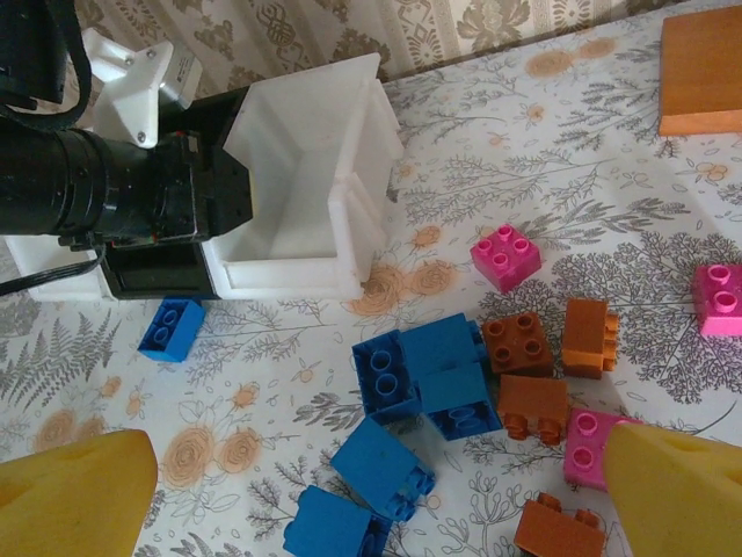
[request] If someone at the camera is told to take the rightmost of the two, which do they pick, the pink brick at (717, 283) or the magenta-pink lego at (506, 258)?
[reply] the pink brick
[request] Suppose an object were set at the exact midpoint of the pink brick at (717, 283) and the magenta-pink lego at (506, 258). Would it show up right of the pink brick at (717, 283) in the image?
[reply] no
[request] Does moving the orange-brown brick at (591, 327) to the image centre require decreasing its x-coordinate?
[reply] yes
